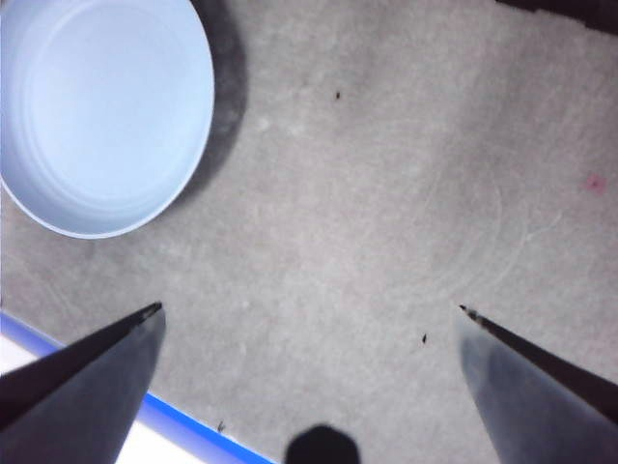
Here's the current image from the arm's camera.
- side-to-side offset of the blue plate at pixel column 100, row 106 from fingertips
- 161 millimetres left.
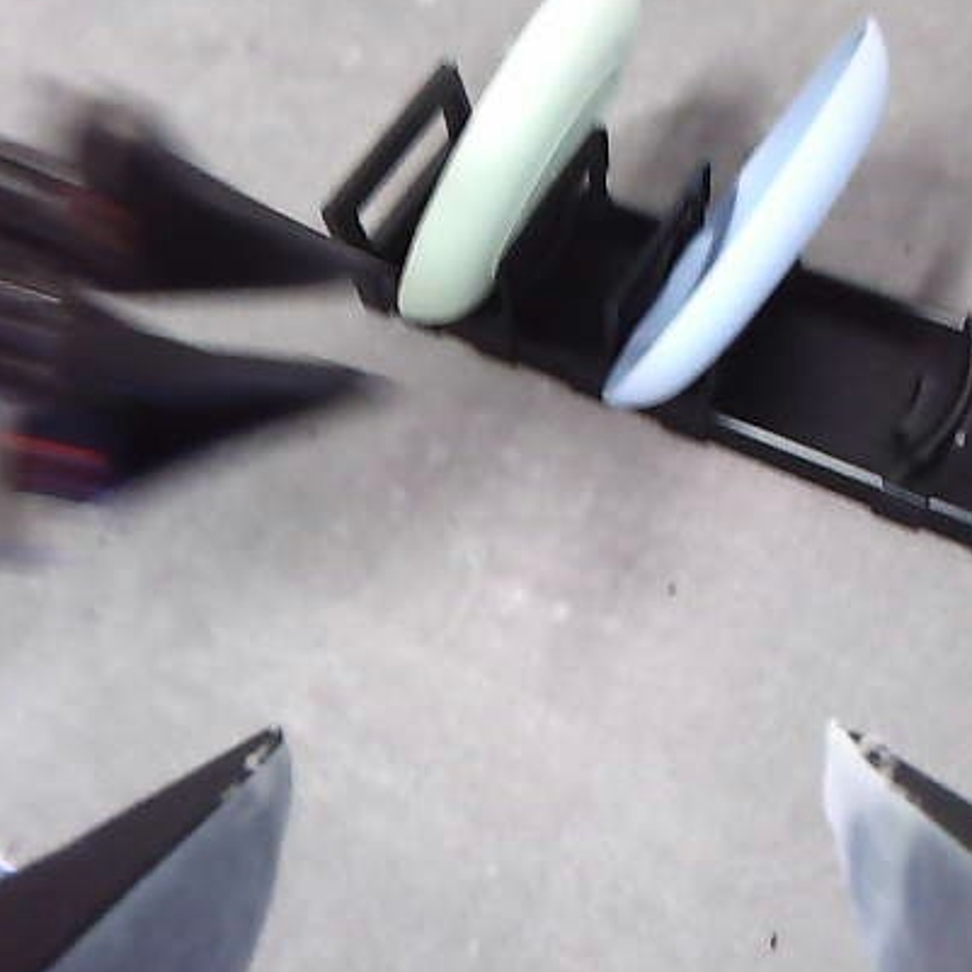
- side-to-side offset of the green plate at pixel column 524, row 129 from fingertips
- 21 millimetres left.
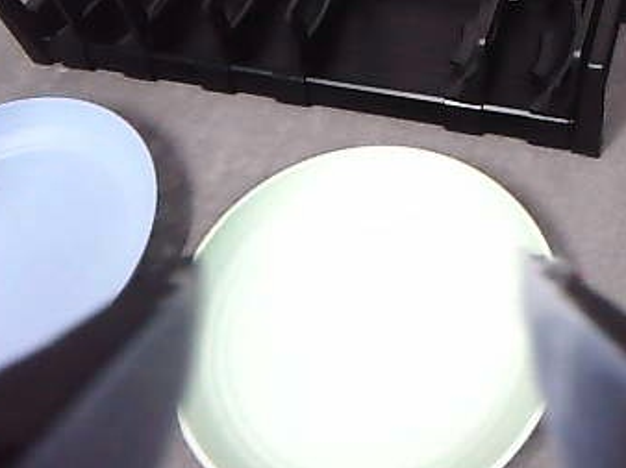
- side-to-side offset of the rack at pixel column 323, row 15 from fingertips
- 33 millimetres left.
